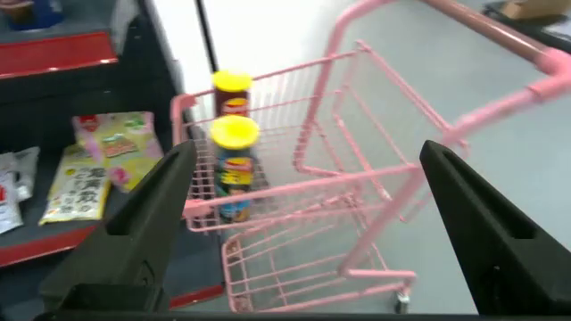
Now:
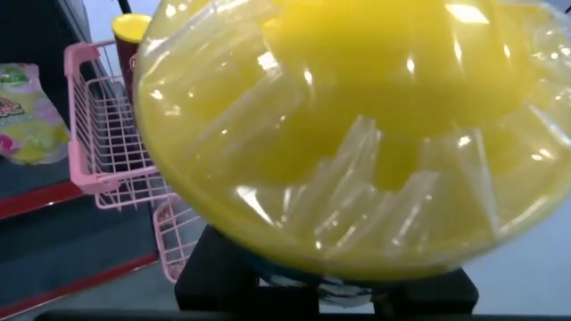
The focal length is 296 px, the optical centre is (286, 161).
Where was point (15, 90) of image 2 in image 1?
[134, 132]
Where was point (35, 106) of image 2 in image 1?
[146, 145]
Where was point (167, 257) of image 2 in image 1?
[232, 289]
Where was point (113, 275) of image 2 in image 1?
[184, 302]
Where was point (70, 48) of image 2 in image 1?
[176, 98]
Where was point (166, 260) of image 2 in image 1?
[232, 292]
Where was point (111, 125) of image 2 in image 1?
[200, 160]
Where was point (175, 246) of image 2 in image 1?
[240, 279]
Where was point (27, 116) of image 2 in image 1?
[139, 153]
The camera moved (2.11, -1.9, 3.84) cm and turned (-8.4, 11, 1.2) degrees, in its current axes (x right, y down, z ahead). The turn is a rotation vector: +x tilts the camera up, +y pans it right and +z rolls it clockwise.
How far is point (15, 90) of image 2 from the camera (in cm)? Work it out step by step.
In image 1: (134, 132)
Lens distortion: small
Corrected for the turn = (134, 132) rotated by (8.4, -11, -1.2) degrees = (46, 84)
Disparity in x = 46 − 15 = 31 px
Pixels from centre = 46 − 286 = -240 px
Depth = (focal length × move right − pixels from centre × move ahead) / disparity = (296 × 2.11 − (-240) × 3.84) / 31 = (624.56 − (-921.6)) / 31 = 1546.16 / 31 = 49.9 cm
